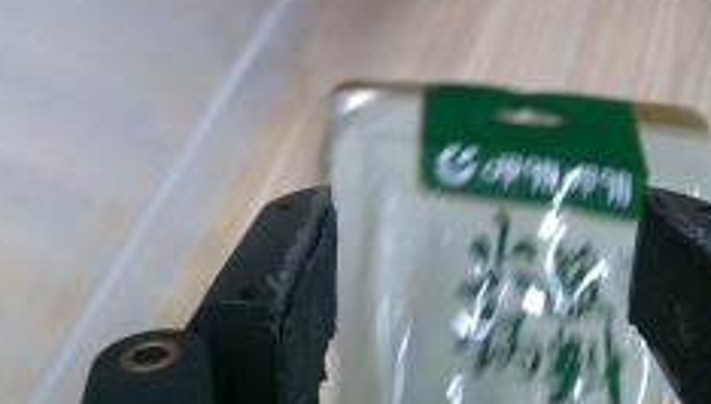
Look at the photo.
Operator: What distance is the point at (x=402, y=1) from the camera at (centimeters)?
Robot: 24
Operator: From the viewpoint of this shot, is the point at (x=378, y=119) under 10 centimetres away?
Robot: No
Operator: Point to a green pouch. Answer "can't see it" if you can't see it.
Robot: (x=539, y=290)
